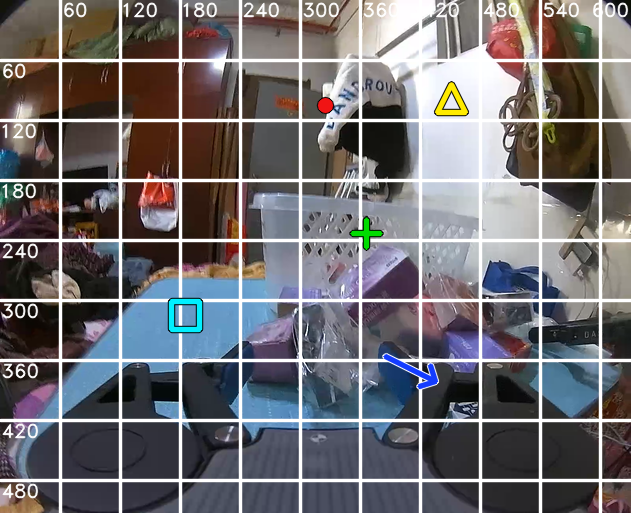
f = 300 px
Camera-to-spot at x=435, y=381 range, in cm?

9 centimeters

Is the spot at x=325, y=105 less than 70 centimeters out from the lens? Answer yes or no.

no

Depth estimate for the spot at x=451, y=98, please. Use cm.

102 centimeters

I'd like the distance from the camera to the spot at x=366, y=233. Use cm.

30 centimeters

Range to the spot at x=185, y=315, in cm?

30 centimeters

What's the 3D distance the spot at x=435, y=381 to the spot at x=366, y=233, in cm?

23 centimeters

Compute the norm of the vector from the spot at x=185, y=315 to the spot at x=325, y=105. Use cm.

158 centimeters

